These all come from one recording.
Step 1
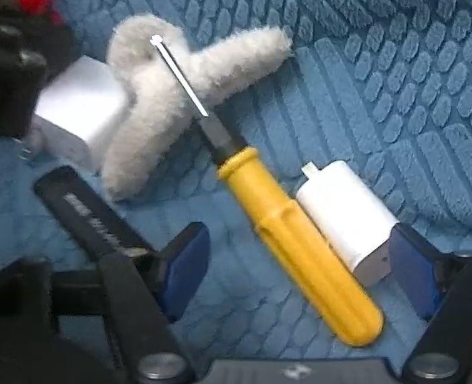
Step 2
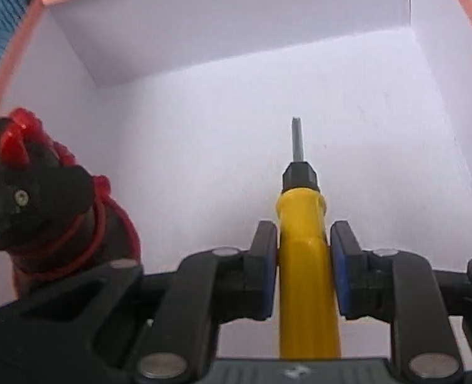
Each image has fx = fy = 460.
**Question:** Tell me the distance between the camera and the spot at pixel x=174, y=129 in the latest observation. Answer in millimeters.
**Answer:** It's roughly 368 millimeters from the lens.

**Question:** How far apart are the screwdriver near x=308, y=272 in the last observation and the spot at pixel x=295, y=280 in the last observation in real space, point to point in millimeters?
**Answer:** About 4 millimeters, straight-line.

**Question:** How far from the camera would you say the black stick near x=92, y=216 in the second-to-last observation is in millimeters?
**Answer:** Close to 203 millimeters.

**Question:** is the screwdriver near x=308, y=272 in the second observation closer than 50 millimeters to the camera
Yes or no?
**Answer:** No.

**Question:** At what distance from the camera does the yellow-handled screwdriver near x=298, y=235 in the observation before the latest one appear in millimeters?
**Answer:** Maybe 178 millimeters.

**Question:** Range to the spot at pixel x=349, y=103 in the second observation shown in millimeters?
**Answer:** The camera is 333 millimeters from the spot at pixel x=349, y=103 in the second observation shown.

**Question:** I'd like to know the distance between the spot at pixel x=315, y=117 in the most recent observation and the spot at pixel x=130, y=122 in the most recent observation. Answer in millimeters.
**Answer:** Straight line: 159 millimeters.

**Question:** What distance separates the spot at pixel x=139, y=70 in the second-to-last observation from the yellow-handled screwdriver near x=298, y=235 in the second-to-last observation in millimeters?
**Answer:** ~111 millimeters

